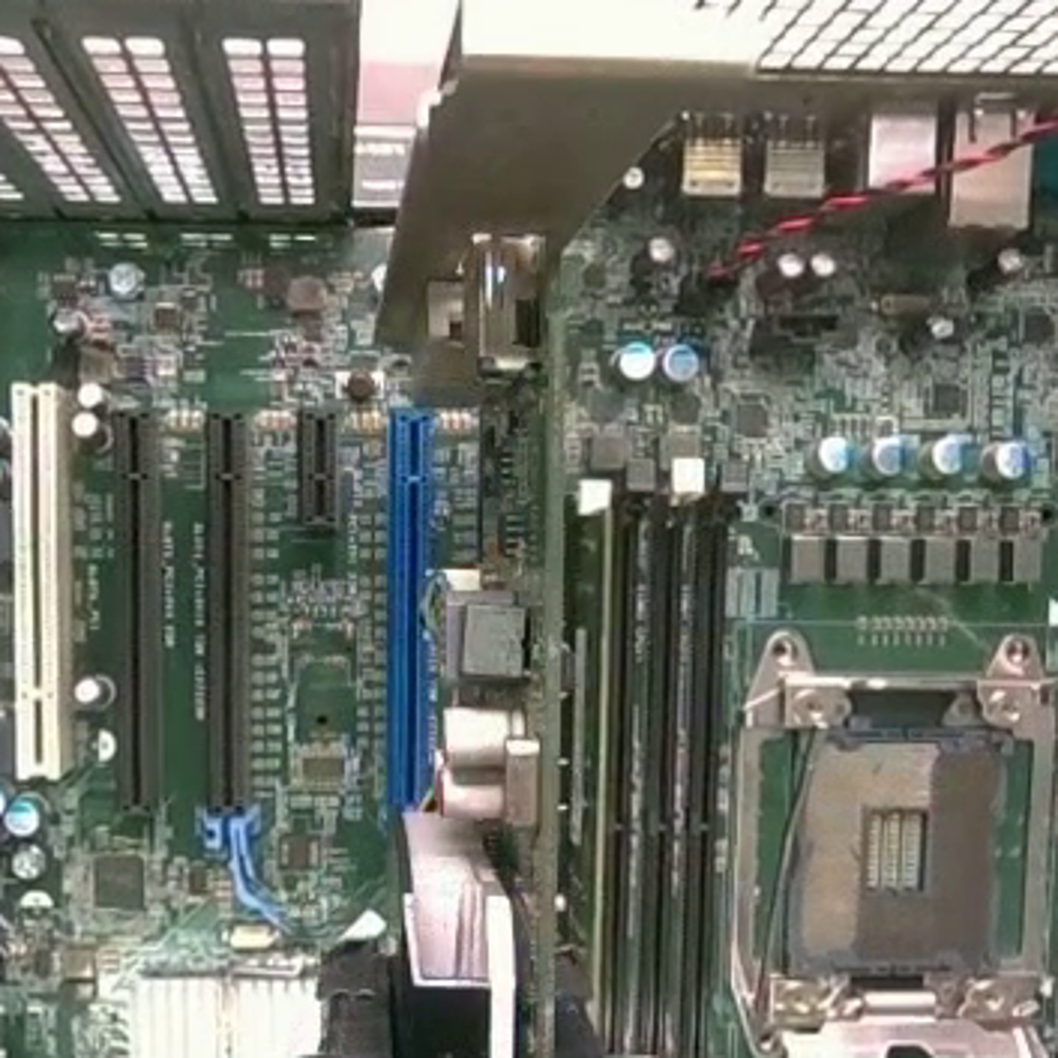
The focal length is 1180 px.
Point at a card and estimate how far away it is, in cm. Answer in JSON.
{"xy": [454, 1050], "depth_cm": 11.9}
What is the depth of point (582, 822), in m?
0.27
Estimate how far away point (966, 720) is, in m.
0.28
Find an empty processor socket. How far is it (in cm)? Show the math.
Location: (903, 843)
Edges: (890, 1016), (895, 671)
Apparent size = √((895 - 890)² + (1016 - 671)²) = 345 px
Real size ≈ 8.2 cm
Depth = focal length · real size / apparent size = 1180 · 8.2 / 345 = 28.0 cm
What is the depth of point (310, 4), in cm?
15.8
